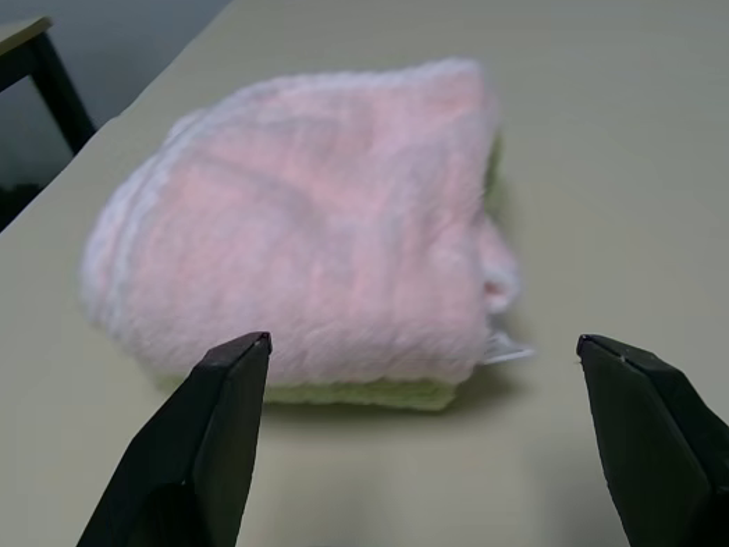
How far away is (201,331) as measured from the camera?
0.164 meters

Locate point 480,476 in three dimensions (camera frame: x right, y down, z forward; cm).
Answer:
(3.8, 6.7, 17.8)

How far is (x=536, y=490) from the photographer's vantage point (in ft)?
0.563

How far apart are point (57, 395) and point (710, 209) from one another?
31.6 centimetres

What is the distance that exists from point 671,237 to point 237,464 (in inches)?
9.20

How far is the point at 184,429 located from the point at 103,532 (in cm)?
1.9

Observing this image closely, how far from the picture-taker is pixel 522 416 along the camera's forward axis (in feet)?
0.637

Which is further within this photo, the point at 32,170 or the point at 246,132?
the point at 32,170

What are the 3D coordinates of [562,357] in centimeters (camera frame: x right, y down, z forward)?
(7.7, 3.3, 21.2)

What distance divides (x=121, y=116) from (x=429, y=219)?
454 mm

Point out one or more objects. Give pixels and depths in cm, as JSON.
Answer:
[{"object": "towel", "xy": [319, 224], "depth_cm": 17.6}]

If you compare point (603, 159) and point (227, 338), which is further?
point (603, 159)

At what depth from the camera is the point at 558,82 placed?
408 mm

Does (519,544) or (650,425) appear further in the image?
(519,544)

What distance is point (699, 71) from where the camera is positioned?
1.246 feet

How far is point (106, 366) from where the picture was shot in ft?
0.826

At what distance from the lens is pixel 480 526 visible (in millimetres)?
165

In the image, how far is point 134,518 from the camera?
6.8cm
